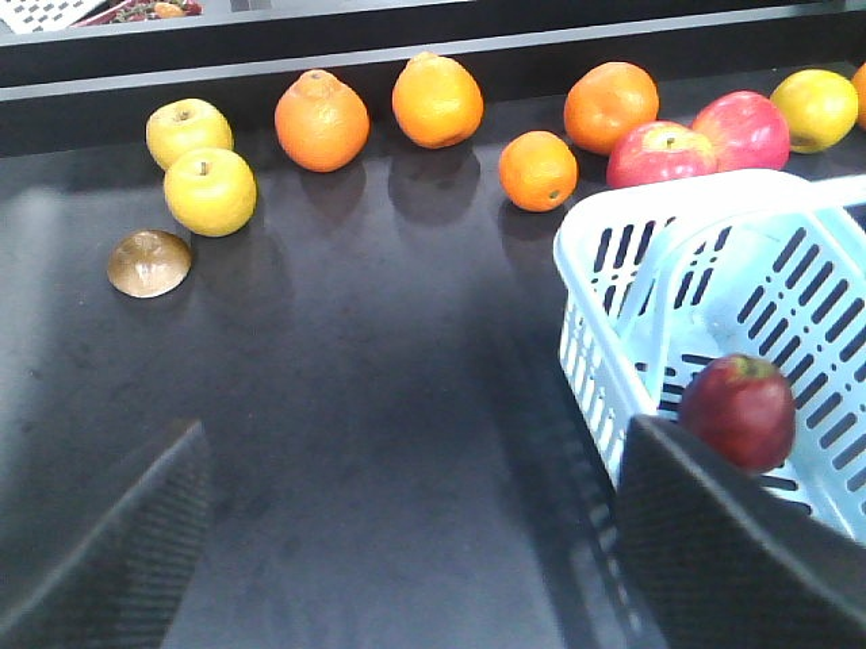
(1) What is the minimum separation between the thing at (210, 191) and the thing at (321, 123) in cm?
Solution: 5.7 centimeters.
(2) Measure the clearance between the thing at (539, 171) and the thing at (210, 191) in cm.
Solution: 22.8 centimeters.
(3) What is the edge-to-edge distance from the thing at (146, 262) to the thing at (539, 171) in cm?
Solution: 29.2 centimeters.
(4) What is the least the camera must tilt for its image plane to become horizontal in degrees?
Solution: 37 degrees.
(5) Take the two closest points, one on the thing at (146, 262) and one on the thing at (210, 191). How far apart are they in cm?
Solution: 1.1 centimeters.
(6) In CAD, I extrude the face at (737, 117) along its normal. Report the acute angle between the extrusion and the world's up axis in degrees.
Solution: 26 degrees.
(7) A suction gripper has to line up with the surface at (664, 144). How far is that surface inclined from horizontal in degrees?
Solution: 10 degrees.
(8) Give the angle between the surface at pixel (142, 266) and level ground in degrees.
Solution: 27 degrees.
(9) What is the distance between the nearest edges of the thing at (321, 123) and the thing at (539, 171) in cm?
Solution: 13.8 centimeters.
